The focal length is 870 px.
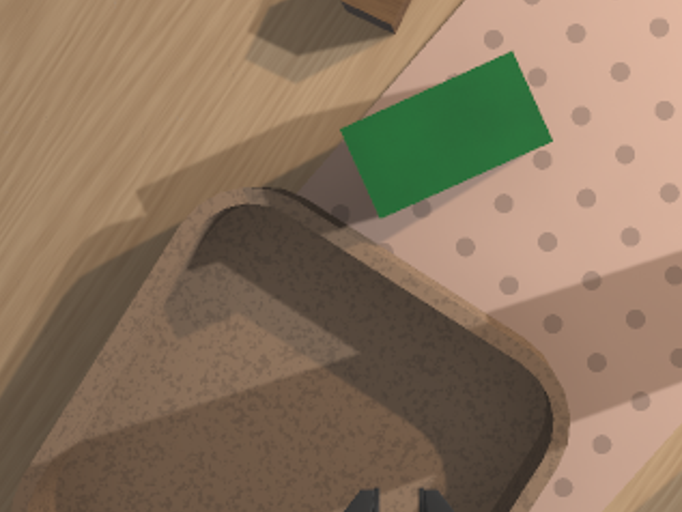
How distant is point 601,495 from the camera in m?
0.450

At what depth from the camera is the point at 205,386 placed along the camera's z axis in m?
0.468

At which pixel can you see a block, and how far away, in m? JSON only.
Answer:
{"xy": [446, 134], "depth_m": 0.387}

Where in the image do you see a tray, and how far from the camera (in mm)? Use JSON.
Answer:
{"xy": [282, 433], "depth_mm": 465}

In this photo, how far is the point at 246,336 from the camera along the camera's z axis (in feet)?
1.518

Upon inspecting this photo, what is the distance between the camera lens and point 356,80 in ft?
1.472

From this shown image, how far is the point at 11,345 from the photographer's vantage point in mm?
483

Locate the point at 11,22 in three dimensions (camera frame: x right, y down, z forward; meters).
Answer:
(-0.172, -0.124, 0.468)

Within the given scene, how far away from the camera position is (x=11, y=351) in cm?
48.3

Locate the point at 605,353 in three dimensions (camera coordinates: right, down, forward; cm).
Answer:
(13.7, 5.0, 44.4)

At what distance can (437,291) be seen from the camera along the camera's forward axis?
0.418m

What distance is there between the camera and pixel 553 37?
433 mm
